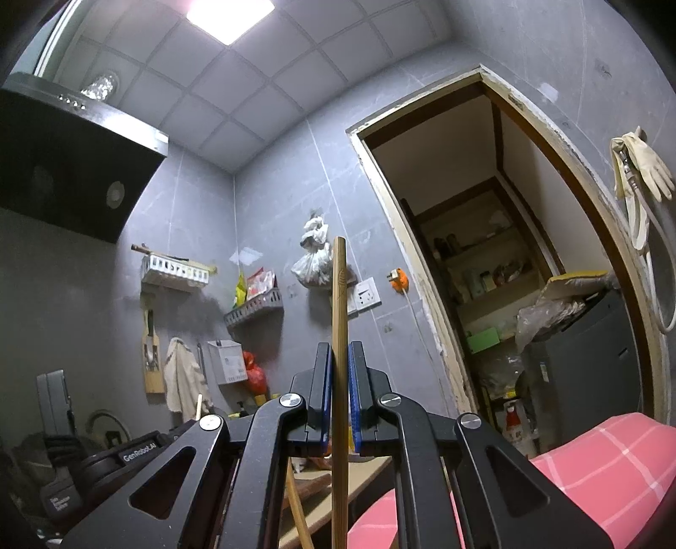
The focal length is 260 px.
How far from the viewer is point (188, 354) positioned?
0.79m

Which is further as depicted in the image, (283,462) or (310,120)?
(310,120)

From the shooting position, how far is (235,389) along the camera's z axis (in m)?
0.91

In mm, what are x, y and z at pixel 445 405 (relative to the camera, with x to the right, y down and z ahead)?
(317, 354, 639)

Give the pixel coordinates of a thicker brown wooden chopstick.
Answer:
(339,295)

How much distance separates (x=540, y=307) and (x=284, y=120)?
5.382ft

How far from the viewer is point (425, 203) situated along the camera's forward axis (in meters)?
2.06

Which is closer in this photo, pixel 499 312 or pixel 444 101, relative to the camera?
pixel 444 101

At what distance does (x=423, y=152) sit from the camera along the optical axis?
158.3 cm

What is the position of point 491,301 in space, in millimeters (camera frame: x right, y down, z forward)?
(1202, 149, 1749)

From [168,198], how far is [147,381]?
81.0 centimetres

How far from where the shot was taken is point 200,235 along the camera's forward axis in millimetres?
1084

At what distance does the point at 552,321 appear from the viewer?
0.85 m

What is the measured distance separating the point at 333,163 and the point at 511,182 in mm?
1494

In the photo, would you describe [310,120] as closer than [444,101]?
No

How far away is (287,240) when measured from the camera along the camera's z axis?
108.4 cm

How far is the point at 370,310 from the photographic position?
0.82 metres

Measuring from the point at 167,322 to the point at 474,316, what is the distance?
1966mm
